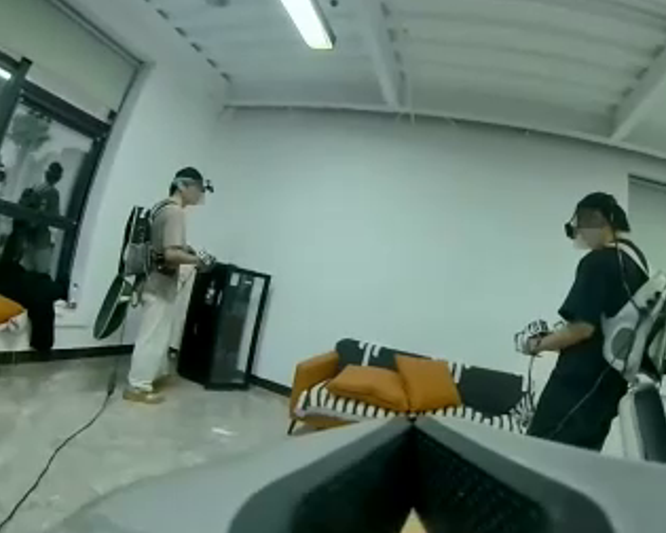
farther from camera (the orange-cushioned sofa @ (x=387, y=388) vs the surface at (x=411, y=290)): the surface at (x=411, y=290)
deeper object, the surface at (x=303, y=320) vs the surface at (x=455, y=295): the surface at (x=303, y=320)
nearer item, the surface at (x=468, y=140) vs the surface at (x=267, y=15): the surface at (x=267, y=15)
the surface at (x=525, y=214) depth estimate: 7.0 ft
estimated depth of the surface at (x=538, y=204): 6.9 ft
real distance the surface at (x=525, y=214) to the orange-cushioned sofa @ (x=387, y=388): 5.4 ft
